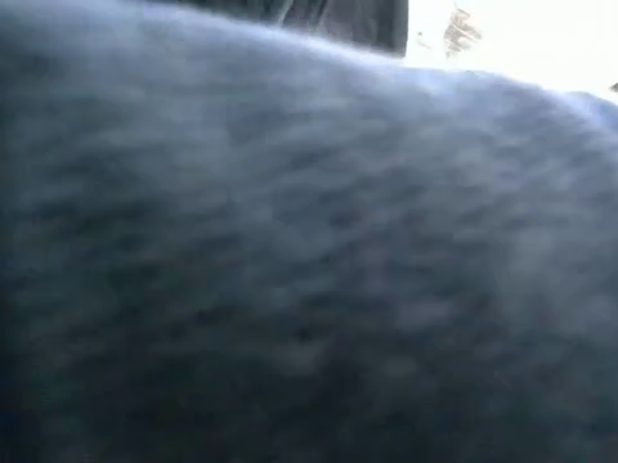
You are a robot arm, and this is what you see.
Q: Please tell me the depth of the surface at (318,373) as seen from the camera. [metres] Round it.
A: about 0.04 m
Q: Based on this photo, what's the distance between the surface at (318,373) and the surface at (92,444), in metres? Round it.
A: about 0.02 m
Q: Judging from the image, how far is the surface at (117,427) from the surface at (325,377), in metres? Round it.
A: about 0.02 m
Q: Can you tell how far the surface at (92,444) is from the camera, in metres? Round it.
A: about 0.04 m
Q: How much distance separates the camera from the surface at (94,412), in metres? Round it.
A: about 0.04 m
Q: What distance is there between the surface at (204,408) and the surface at (94,412), in metres? Round it.
A: about 0.01 m
Q: Could you estimate how far the surface at (204,408) is from the camera, in metres? Round it.
A: about 0.04 m
